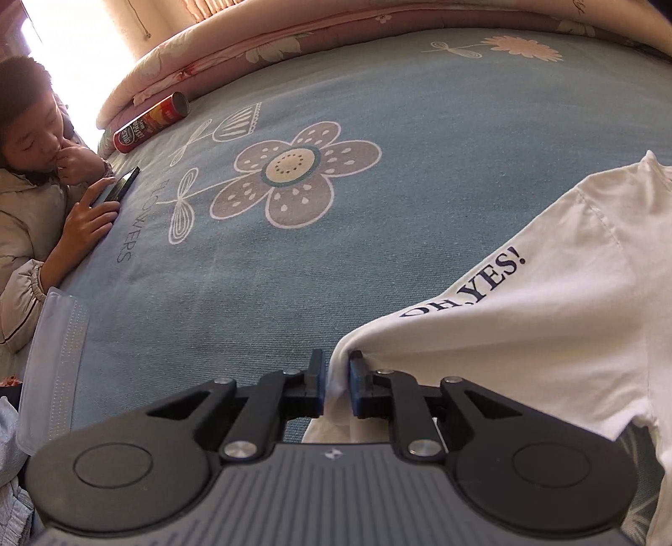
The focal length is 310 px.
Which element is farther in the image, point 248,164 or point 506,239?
point 248,164

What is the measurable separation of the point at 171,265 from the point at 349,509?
0.28 m

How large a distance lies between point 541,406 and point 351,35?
0.71 metres

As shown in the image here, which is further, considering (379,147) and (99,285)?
(99,285)

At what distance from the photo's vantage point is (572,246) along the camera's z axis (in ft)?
0.51

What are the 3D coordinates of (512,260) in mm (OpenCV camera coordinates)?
(110, -14, 167)

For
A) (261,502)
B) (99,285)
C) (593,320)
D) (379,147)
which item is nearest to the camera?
(261,502)

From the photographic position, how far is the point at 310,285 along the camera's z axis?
20.9cm

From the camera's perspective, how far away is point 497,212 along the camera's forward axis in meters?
0.19

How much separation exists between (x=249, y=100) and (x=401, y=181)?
382mm

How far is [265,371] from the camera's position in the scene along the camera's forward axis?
0.608ft

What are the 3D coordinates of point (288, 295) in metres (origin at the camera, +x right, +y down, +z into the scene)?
(-0.029, 0.008, 0.210)

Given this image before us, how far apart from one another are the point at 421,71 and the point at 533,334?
39.1 cm

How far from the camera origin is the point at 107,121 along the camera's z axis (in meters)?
0.70

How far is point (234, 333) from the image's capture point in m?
0.21

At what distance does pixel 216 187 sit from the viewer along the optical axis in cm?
32.2

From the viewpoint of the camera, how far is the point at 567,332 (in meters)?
0.12

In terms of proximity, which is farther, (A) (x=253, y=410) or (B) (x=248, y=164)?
(B) (x=248, y=164)

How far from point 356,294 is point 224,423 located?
0.425 ft

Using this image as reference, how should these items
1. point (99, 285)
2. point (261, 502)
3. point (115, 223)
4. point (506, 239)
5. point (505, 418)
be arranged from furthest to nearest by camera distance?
point (115, 223) > point (99, 285) > point (506, 239) > point (505, 418) > point (261, 502)

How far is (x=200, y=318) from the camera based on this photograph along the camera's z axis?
0.23m

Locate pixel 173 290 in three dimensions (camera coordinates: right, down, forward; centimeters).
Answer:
(-14.0, 0.6, 25.3)

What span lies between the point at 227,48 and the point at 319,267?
26.99 inches
